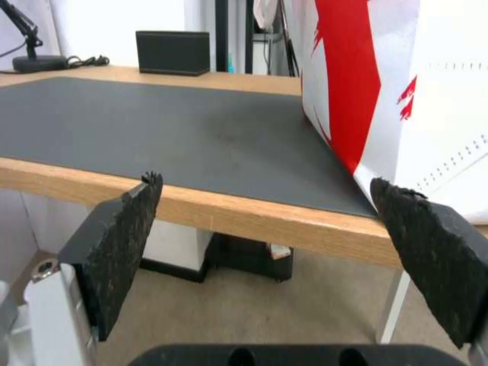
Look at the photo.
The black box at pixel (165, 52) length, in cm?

about 22.2 cm

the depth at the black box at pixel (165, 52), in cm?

about 75.5 cm

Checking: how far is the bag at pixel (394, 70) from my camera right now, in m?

about 0.170 m

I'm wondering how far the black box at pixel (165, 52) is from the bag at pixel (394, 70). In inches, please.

about 28.4 in

